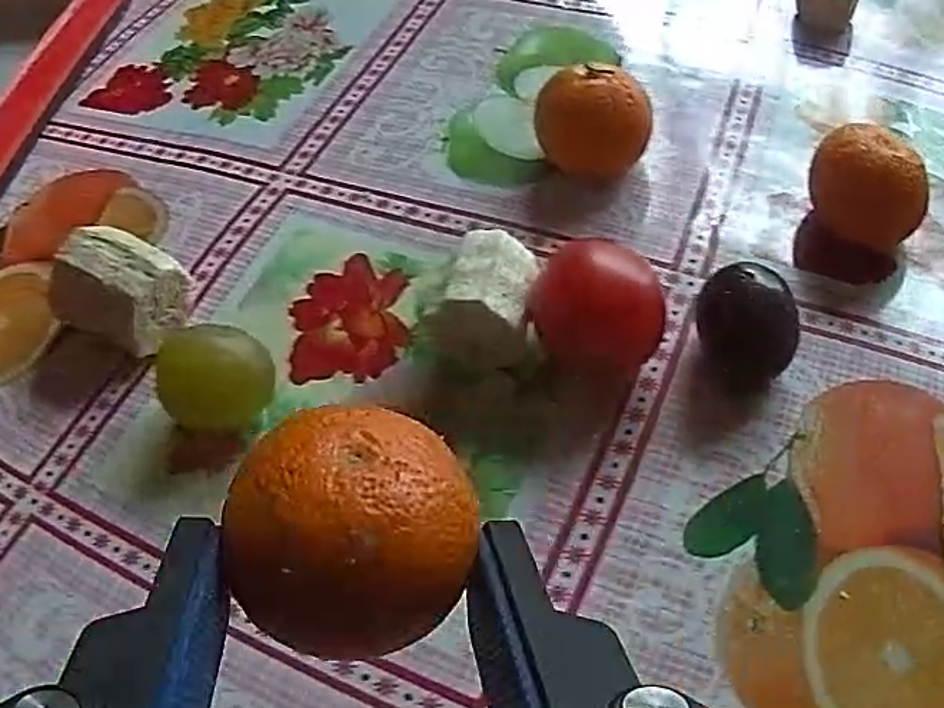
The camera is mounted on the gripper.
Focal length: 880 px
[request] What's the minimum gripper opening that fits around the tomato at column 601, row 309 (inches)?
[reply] roughly 1.2 inches
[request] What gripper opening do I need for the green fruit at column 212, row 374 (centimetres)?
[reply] roughly 2.8 centimetres
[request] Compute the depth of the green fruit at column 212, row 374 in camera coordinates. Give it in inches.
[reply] roughly 7.8 inches
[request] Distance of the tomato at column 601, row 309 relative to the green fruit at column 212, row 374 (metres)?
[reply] roughly 0.088 metres
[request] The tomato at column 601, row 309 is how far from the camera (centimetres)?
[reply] roughly 18.6 centimetres
